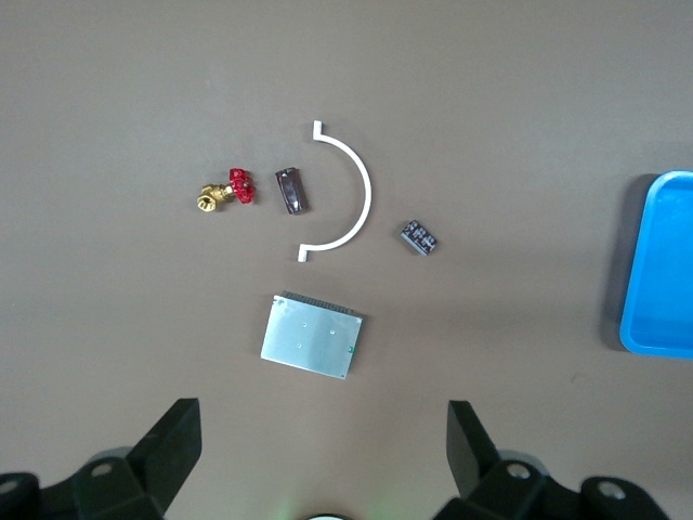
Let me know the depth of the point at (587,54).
roughly 0.569 meters

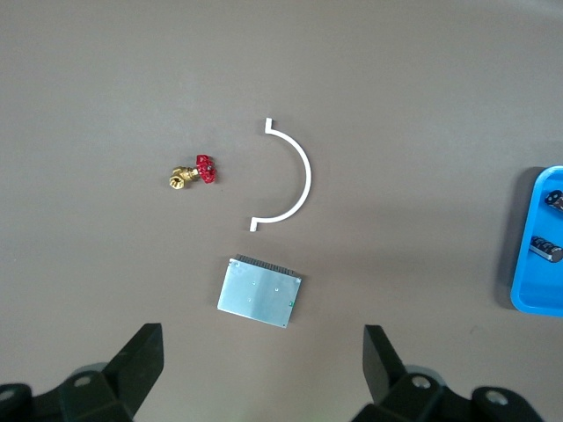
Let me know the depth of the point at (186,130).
roughly 0.603 meters

